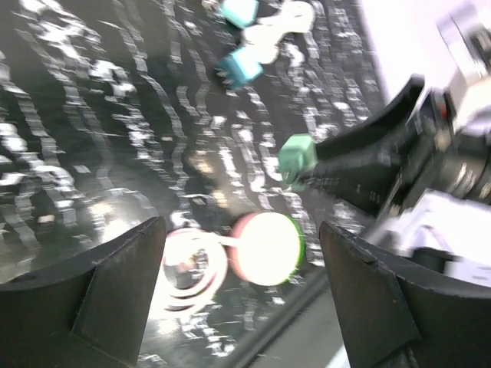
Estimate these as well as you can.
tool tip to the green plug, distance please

About 0.147 metres from the green plug.

